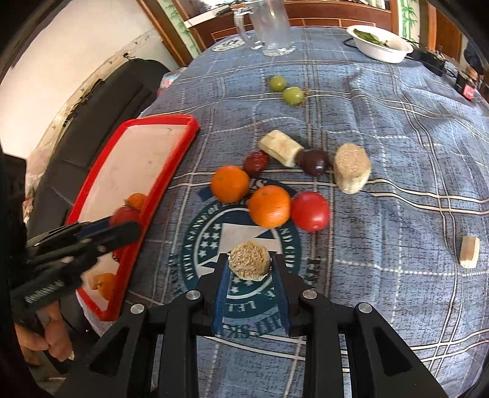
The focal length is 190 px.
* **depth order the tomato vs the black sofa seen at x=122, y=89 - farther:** the black sofa
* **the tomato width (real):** 31 mm
